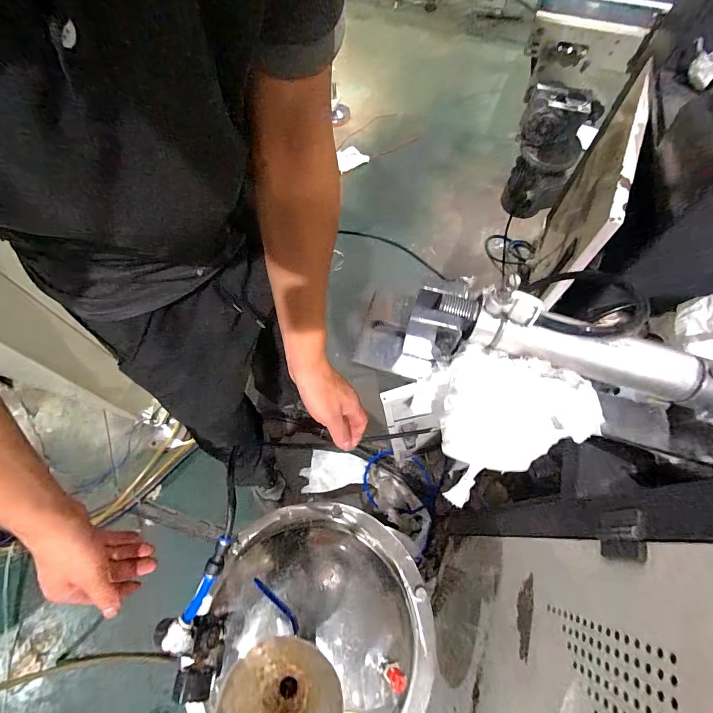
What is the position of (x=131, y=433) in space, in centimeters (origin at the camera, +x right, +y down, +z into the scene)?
(-70.8, 24.3, 118.4)

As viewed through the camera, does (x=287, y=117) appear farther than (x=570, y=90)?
No

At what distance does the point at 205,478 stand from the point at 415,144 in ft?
6.47

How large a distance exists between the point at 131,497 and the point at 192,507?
0.598ft

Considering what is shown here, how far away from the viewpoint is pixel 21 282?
0.70 m

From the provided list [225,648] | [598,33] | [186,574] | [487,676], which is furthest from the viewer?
[186,574]

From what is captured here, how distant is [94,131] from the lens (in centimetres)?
24.5

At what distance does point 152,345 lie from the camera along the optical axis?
49.1 centimetres

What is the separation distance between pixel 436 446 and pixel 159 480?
0.85 m

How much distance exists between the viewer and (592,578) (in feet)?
1.12

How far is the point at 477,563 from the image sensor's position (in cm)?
67.2

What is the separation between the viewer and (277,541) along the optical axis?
0.51 metres

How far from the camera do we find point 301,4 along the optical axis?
0.868 ft

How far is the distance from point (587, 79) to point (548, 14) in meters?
0.15

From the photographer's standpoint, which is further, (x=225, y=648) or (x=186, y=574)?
(x=186, y=574)

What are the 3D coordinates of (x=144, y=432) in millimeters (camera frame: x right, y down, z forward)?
(-667, 241, 1184)

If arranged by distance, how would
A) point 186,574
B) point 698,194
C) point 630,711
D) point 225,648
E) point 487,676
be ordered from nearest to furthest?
point 630,711 < point 698,194 < point 225,648 < point 487,676 < point 186,574

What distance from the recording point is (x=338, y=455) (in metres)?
1.15

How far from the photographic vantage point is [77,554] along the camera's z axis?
1.204 feet

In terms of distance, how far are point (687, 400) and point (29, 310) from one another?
990 mm

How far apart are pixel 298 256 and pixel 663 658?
42.3 cm

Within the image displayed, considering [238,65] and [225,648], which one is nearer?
[238,65]

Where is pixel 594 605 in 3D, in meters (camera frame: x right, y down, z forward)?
(0.210, 0.220, 0.331)
